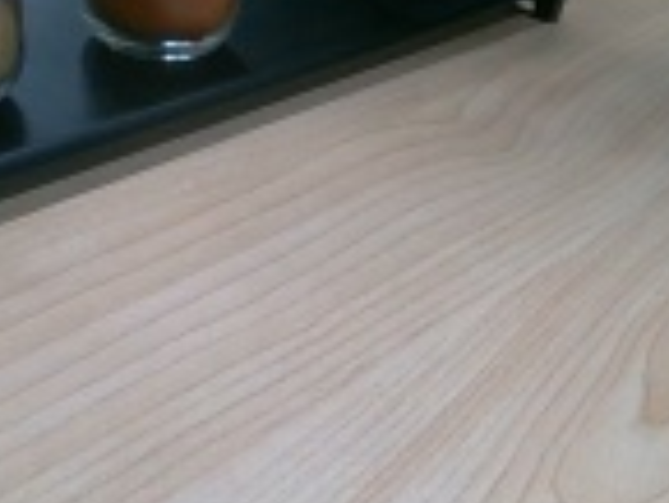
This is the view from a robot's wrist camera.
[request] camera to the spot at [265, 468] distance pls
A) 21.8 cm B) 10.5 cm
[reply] A
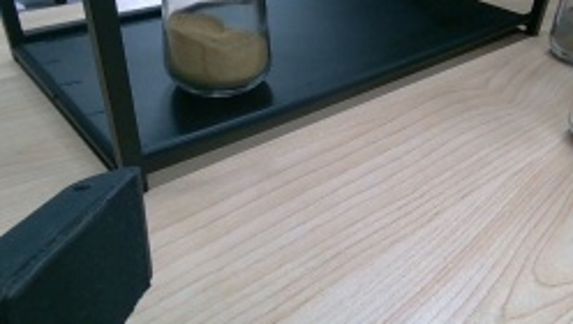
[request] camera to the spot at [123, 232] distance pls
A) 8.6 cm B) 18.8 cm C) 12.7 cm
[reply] A
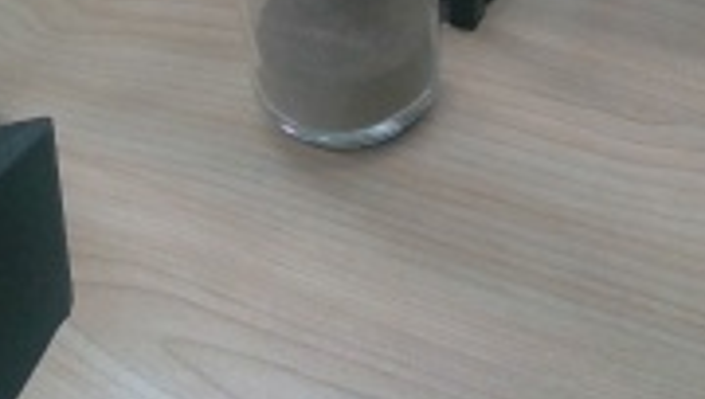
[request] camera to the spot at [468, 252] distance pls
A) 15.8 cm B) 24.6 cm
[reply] B
